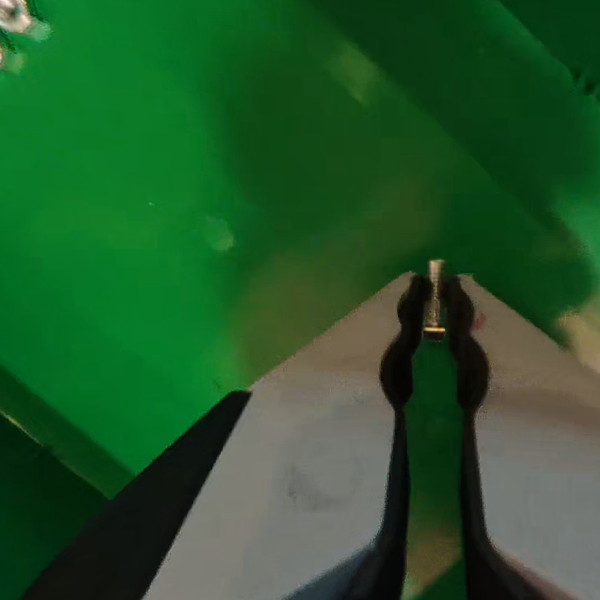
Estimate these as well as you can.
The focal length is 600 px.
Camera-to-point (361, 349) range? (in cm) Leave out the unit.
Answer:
10.5
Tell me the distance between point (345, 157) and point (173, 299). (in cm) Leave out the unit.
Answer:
6.5
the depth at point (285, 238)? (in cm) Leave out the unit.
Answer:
17.1
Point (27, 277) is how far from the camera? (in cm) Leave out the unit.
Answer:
19.8
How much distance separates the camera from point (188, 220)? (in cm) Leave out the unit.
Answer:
17.8
